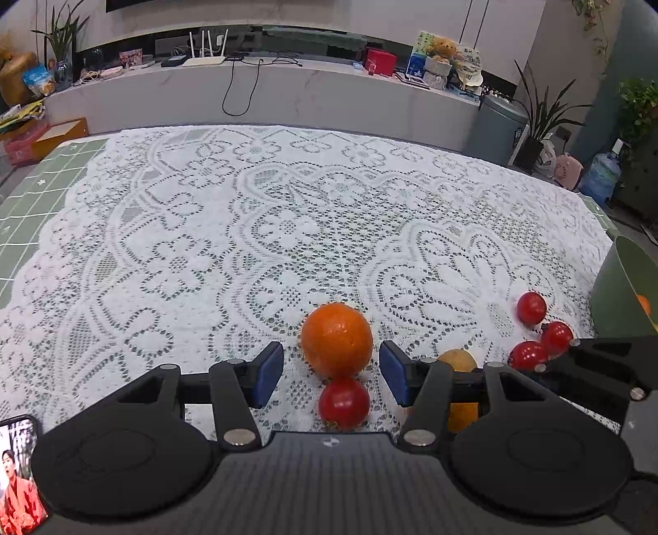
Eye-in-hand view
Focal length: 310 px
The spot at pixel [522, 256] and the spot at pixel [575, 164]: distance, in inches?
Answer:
Straight line: 80.0 in.
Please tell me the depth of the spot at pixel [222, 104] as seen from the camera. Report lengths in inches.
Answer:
Maybe 48.1 in.
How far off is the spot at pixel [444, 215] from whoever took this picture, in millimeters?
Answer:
Its depth is about 323 mm.
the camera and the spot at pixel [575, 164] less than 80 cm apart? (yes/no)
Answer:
no
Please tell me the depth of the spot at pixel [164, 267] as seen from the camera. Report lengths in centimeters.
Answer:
It's about 21.8 cm away.
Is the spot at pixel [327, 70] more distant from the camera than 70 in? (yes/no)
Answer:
no
